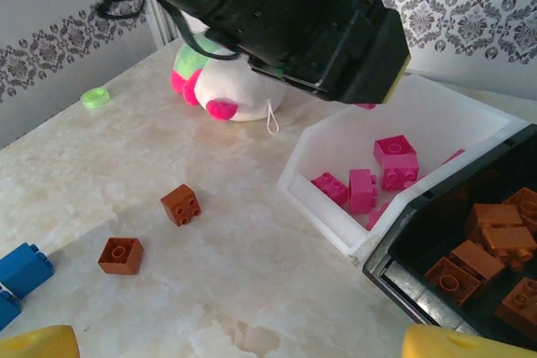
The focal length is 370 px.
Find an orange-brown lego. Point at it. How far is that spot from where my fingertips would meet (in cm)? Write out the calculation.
Where the fingertips would meet: pixel (241, 343), depth ≈ 9.3 cm
Orange-brown lego: pixel (121, 256), depth ≈ 35.6 cm
Forward = object depth - fingertip depth = 35.6 - 9.3 = 26.3 cm
Right of the fingertips ≈ -11.4 cm
Down from the fingertips ≈ 1.5 cm
Total distance = √(forward² + right² + down²) = √(26.3² + (-11.4)² + 1.5²) = 28.7 cm
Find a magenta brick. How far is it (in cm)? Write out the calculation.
Position in the image: (326, 182)
Opposite edges: (319, 176), (347, 199)
Span in the image = √((347 - 319)² + (199 - 176)²) = 36 px
Actual span ≈ 3.7 cm
Distance from the camera = focal length × actual span / span in the image = 370 × 3.7 / 36 = 38.0 cm
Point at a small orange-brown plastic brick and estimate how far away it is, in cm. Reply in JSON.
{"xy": [447, 276], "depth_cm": 27.9}
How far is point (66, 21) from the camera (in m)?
0.64
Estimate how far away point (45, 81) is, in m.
0.65
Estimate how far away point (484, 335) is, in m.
0.23
